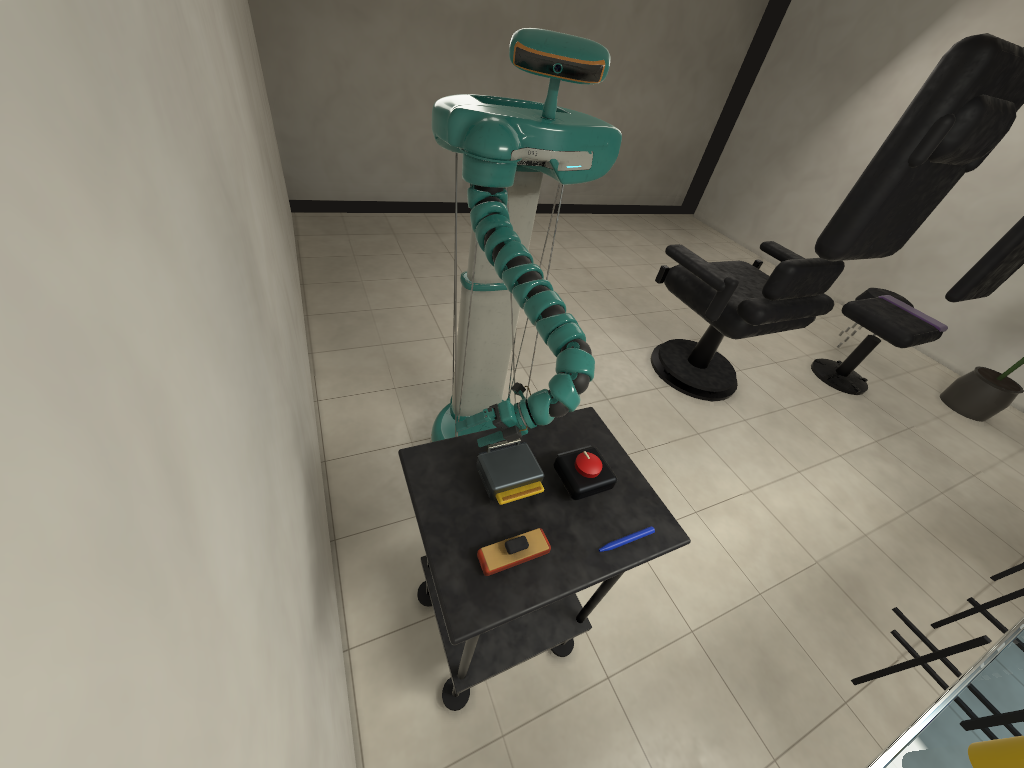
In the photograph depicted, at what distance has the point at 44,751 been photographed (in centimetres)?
18.1

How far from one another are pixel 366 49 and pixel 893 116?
16.985 feet

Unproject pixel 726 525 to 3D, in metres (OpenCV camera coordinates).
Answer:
(1.166, 0.769, 2.185)

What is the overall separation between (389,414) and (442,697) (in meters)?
1.418

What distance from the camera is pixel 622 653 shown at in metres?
1.649

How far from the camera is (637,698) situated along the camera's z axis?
154.4 cm

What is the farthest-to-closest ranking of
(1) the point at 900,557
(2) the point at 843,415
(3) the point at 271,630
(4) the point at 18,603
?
(2) the point at 843,415 → (1) the point at 900,557 → (3) the point at 271,630 → (4) the point at 18,603

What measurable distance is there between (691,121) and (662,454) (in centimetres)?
541.8

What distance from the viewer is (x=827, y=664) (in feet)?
5.724

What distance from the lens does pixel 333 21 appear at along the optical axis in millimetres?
3574

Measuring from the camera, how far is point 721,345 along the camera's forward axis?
355.9 cm

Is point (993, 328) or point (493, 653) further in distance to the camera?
point (993, 328)

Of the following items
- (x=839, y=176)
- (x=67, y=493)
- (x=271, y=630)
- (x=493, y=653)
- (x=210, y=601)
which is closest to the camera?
(x=67, y=493)

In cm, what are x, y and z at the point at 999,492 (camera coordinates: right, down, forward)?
(330.8, 73.6, 272.8)

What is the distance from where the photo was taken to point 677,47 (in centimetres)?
489.1

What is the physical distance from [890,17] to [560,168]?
209.00 inches

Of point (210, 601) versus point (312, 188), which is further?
point (312, 188)

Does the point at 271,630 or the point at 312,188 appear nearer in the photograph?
the point at 271,630

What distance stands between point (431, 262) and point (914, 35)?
499.7 centimetres

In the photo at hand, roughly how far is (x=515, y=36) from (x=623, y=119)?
16.909 feet

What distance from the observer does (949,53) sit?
4.942ft

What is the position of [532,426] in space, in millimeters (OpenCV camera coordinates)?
(46, 95, 901)

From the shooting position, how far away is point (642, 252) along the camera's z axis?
485.3cm
